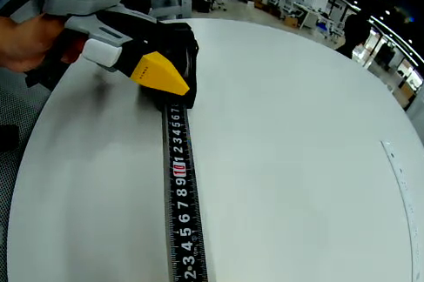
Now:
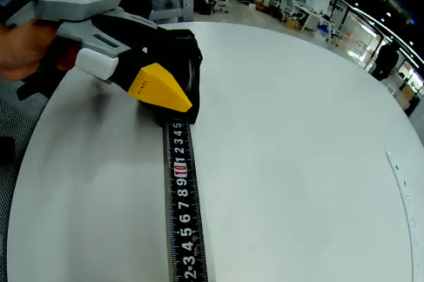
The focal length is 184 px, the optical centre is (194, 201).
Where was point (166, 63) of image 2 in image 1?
[166, 51]
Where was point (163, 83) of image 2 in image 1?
[162, 69]
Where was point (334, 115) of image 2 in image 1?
[330, 105]
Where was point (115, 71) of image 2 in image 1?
[119, 59]
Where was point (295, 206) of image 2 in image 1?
[290, 187]
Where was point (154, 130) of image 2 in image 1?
[153, 116]
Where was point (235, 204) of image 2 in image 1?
[231, 184]
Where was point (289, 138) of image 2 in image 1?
[284, 125]
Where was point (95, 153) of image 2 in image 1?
[96, 138]
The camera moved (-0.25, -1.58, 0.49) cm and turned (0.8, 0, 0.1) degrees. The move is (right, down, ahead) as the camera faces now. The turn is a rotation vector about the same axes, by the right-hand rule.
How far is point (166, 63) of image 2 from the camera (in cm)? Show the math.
Match in image 1: (166, 51)
Lens distortion: too large to triangulate
Depth ≈ 12.2 cm
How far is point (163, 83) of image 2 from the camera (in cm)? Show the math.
Match in image 1: (162, 69)
Lens distortion: too large to triangulate
Depth ≈ 11.6 cm
